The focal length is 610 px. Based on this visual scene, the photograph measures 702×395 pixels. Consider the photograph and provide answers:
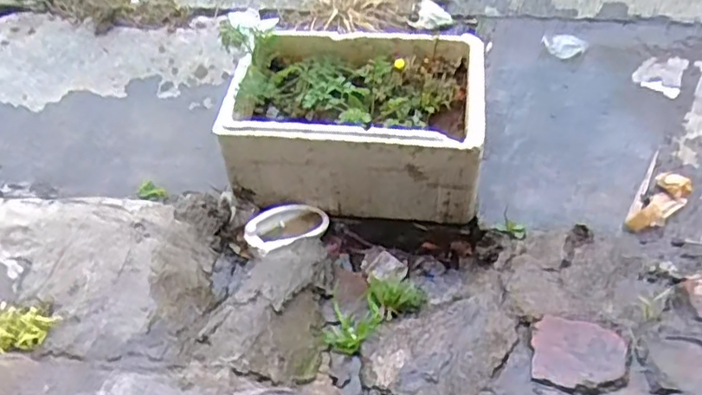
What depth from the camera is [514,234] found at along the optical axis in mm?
924

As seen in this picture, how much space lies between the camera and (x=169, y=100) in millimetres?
1108

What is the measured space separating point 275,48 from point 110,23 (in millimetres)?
438

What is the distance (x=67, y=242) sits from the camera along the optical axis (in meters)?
0.796

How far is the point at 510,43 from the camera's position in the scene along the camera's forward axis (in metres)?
1.099

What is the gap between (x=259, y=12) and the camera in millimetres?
1205

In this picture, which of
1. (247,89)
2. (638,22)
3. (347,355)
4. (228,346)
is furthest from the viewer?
(638,22)

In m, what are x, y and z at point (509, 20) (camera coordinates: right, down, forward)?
(0.286, -0.320, 1.100)

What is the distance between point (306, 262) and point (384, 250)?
7.54 inches

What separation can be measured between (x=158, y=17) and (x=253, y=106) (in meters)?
0.457

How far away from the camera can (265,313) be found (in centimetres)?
71.8

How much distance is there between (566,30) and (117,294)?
830 millimetres

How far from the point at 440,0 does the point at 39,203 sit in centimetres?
76.8

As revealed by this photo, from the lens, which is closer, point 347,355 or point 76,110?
point 347,355

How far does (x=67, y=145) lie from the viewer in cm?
104.3

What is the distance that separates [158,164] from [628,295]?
2.480 ft

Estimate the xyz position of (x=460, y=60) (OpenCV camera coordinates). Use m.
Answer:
(0.163, -0.204, 0.904)

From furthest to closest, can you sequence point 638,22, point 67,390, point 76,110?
point 76,110
point 638,22
point 67,390

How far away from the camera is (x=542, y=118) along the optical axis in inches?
41.11

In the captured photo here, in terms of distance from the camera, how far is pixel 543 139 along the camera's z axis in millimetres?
1023

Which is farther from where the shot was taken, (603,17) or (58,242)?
(603,17)

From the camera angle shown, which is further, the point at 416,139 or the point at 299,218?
the point at 299,218

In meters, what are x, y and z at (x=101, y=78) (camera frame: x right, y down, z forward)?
(-0.464, -0.221, 1.130)
